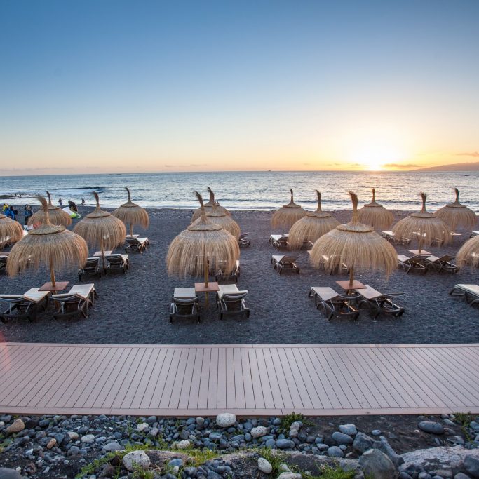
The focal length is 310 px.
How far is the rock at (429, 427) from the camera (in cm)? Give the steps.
Opposite edges: (417, 424), (444, 430)
True span ≈ 35.4 cm
Span in pixels = √((444 − 417)² + (430 − 424)²) = 28 px
Depth = focal length × true span ÷ span in pixels = 310 × 35.4 ÷ 28 = 391.9 cm
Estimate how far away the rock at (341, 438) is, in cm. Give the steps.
Opposite edges: (331, 434), (352, 442)
True span ≈ 28.2 cm
Span in pixels = √((352 − 331)² + (442 − 434)²) = 22 px
Depth = focal length × true span ÷ span in pixels = 310 × 28.2 ÷ 22 = 397.4 cm
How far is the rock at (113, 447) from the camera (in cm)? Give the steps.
Opposite edges: (102, 450), (122, 445)
True span ≈ 24.7 cm
Span in pixels = √((122 − 102)² + (450 − 445)²) = 21 px
Depth = focal length × true span ÷ span in pixels = 310 × 24.7 ÷ 21 = 364.6 cm
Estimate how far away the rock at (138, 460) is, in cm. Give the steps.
Opposite edges: (121, 461), (150, 461)
True span ≈ 31.6 cm
Span in pixels = 150 − 121 = 29 px
Depth = focal length × true span ÷ span in pixels = 310 × 31.6 ÷ 29 = 337.8 cm
